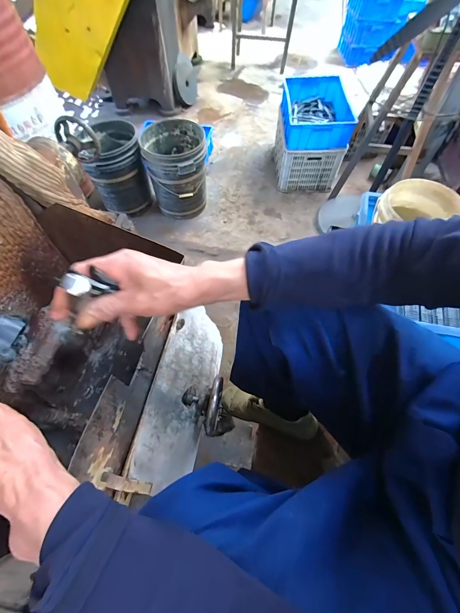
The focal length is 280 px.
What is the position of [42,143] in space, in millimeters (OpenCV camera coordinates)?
(-406, -351, 576)

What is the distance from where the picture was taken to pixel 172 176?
150.2 cm

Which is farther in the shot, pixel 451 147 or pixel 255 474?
pixel 451 147

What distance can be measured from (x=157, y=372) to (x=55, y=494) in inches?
10.99

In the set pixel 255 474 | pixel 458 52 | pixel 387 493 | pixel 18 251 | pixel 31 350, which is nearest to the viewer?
pixel 387 493

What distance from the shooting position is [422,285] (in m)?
0.289

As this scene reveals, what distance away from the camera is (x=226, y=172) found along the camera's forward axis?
2.141 m

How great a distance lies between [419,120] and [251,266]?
68.26 inches

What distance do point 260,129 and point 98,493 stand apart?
274.2 centimetres

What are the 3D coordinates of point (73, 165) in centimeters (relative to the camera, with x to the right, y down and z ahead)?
(-36.0, -32.4, 61.7)

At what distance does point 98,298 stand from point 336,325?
28.4cm

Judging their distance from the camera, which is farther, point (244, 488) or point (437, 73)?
point (437, 73)

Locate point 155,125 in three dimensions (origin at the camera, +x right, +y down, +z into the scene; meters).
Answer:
(-0.440, -1.059, 1.599)

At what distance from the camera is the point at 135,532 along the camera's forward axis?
0.207m

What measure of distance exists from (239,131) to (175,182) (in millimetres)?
1232

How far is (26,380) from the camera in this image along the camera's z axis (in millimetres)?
325

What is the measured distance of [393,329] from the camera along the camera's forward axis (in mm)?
366

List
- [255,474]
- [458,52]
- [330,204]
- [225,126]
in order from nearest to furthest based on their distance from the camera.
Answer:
[255,474] < [458,52] < [330,204] < [225,126]

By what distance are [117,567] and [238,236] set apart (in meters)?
1.652

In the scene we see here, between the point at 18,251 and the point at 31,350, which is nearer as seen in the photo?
the point at 31,350

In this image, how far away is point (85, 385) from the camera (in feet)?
1.686

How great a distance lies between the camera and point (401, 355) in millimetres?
364

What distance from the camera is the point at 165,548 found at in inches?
8.12
